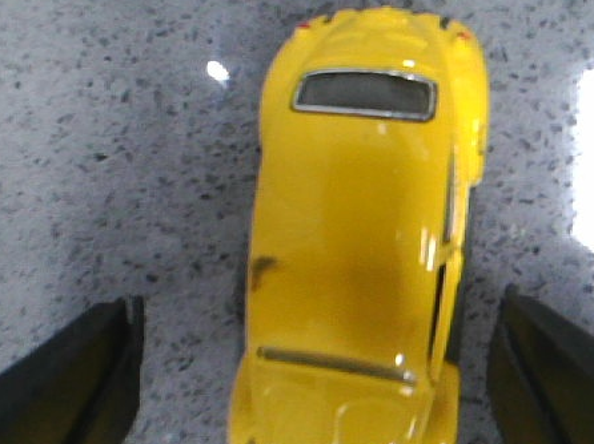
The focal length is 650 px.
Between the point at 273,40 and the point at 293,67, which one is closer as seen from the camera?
the point at 293,67

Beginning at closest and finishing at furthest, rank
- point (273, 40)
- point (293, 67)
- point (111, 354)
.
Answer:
point (111, 354)
point (293, 67)
point (273, 40)

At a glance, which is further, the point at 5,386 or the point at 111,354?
the point at 111,354

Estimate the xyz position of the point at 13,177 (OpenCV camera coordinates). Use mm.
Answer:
(-74, -12, 173)

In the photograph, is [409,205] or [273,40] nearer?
[409,205]

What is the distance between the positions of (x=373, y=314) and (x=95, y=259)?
0.278 ft

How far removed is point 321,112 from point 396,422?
5.7 centimetres

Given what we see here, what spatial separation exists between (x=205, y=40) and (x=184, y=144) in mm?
26

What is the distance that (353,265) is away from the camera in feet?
0.375

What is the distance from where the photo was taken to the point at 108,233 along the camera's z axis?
0.549 feet

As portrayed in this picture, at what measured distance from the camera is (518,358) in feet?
0.336

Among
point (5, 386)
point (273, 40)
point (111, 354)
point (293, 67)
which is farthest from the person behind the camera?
point (273, 40)

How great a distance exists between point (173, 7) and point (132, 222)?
5.4 cm

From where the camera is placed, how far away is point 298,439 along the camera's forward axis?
0.125 metres

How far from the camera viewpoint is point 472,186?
5.71 inches

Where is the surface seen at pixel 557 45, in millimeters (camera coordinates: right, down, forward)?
(56, -38, 138)

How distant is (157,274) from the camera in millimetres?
165

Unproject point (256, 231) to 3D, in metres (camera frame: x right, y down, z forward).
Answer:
(-0.007, 0.002, 0.119)

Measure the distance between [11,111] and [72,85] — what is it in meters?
0.019

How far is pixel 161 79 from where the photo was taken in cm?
16.1

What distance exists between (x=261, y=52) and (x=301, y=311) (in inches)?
2.68

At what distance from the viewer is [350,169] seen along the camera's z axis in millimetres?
114

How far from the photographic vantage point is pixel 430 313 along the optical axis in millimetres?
116
